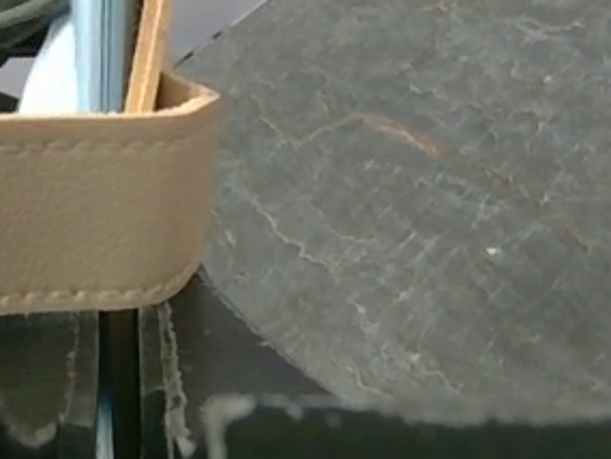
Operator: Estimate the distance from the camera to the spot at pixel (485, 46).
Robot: approximately 528 mm
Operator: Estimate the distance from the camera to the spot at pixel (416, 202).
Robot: approximately 475 mm
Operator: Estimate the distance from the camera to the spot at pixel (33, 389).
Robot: approximately 77 mm
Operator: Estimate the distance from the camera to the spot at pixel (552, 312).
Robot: approximately 391 mm
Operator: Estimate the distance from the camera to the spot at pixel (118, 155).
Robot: approximately 90 mm
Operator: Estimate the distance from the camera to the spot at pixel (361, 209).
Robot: approximately 496 mm
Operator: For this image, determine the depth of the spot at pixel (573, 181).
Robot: approximately 428 mm
